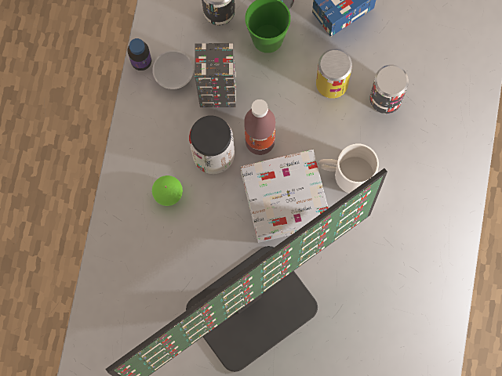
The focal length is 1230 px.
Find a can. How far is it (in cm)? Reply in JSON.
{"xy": [388, 88], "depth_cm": 238.8}
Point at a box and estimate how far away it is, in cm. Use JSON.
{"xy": [283, 193], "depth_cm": 239.7}
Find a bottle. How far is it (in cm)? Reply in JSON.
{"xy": [139, 54], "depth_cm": 245.5}
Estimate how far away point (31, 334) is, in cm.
324.6
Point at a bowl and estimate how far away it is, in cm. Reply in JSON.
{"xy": [172, 70], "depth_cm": 252.6}
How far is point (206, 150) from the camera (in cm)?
233.9
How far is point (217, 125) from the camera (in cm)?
235.0
